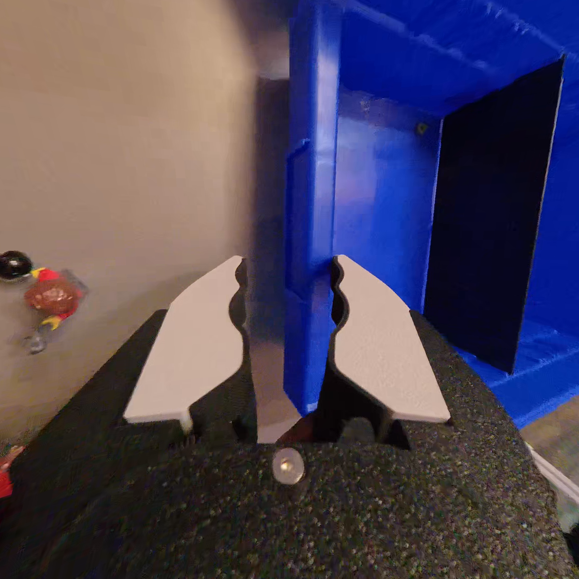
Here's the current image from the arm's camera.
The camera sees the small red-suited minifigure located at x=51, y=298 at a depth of 10.7 cm.
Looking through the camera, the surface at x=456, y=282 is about 21.8 cm away.
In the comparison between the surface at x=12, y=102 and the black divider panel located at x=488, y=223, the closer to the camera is the surface at x=12, y=102.
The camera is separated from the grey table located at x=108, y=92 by 13.1 cm.
